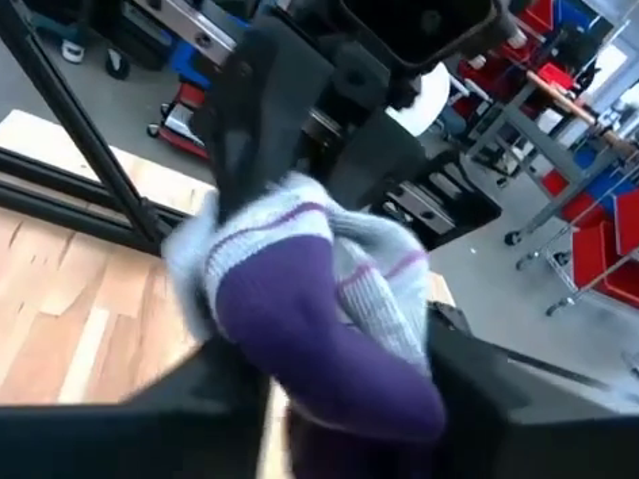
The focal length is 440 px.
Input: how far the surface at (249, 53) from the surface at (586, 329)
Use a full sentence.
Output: A string stretched from the surface at (249, 53) to the surface at (586, 329) would measure 343.9 cm.
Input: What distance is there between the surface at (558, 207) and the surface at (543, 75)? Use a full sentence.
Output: The distance from the surface at (558, 207) to the surface at (543, 75) is 121.9 cm.
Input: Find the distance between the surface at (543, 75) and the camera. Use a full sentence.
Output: From the lens, the surface at (543, 75) is about 368.9 cm away.
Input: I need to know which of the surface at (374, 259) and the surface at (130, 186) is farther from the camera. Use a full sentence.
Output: Of the surface at (374, 259) and the surface at (130, 186), the more remote from the camera is the surface at (130, 186).
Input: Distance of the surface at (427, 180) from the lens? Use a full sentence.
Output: In this image, the depth of the surface at (427, 180) is roughly 20.9 cm.
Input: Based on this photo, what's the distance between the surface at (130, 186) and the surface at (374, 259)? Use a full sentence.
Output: The 3D distance between the surface at (130, 186) and the surface at (374, 259) comes to 43.0 cm.
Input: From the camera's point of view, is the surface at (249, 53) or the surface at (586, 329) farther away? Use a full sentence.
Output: Of the surface at (586, 329) and the surface at (249, 53), the one farther from the camera is the surface at (586, 329).
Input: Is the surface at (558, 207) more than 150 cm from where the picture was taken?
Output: Yes.
